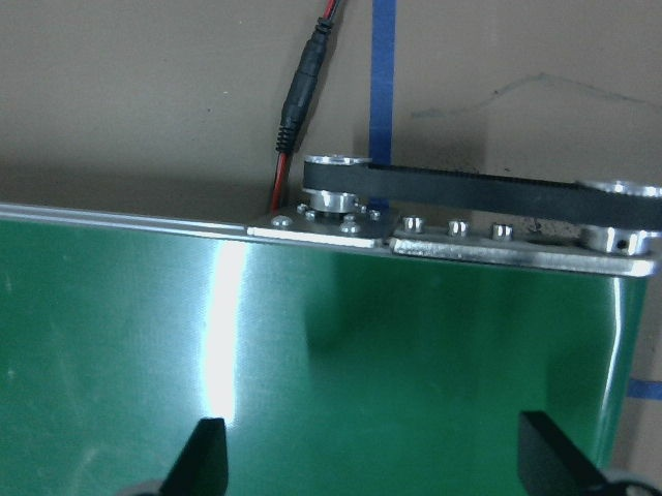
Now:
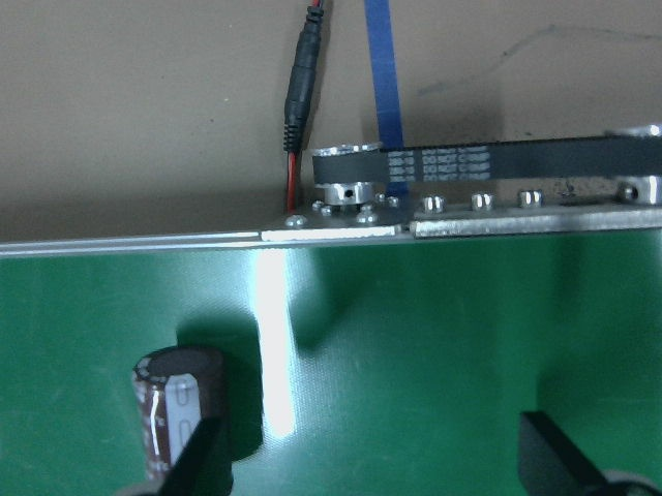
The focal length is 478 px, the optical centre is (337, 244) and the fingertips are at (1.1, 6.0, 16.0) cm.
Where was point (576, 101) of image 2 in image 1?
[554, 147]
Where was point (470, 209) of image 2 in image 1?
[446, 233]
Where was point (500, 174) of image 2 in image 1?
[477, 205]
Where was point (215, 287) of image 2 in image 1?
[193, 274]
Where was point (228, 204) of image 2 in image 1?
[212, 193]
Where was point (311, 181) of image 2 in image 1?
[299, 184]
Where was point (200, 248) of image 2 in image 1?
[184, 235]
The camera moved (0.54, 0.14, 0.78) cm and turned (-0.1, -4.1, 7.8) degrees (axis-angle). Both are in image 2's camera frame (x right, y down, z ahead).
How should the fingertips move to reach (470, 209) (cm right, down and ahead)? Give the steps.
Same point in image 1: (446, 233)
Lens distortion: small
With the camera's turn undone = (446, 233) rotated by (0.1, 4.1, -7.8) degrees = (480, 215)
Parallax in x = 480 − 470 = 10 px
Pixels from centre = 480 − 337 = 143 px
Depth = (focal length × move right − pixels from centre × move ahead) / parallax = (478 × 0.54 − 143 × 0.78) / 10 = (258.12 − 111.54) / 10 = 146.58 / 10 = 14.7 cm
Right of the camera = (x − centre x) × depth / focal length = (470 − 337) × 14.7 / 478 = 4.1 cm
Down from the camera = (y − centre y) × depth / focal length = (209 − 244) × 14.7 / 478 = -1.1 cm
Offset = (right, down, depth) − fingertips = (4.1, -1.1, 14.7) − (1.1, 6.0, 16.0) = (3.0, -7.1, -1.3) cm
Between the fingers? no
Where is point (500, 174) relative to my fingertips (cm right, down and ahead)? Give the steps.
Same point in image 1: (477, 205)
Lens distortion: small
With the camera's turn undone = (477, 205) rotated by (0.1, 4.1, -7.8) degrees = (508, 182)
Parallax in x = 508 − 500 = 8 px, too small to triangulate
Estimated depth ≈ 14.5 cm
Right of the camera = (x − centre x) × depth / focal length = (500 − 337) × 14.5 / 478 = 4.9 cm
Down from the camera = (y − centre y) × depth / focal length = (174 − 244) × 14.5 / 478 = -2.1 cm
Offset = (right, down, depth) − fingertips = (4.9, -2.1, 14.5) − (1.1, 6.0, 16.0) = (3.8, -8.1, -1.5) cm
Between the fingers? no
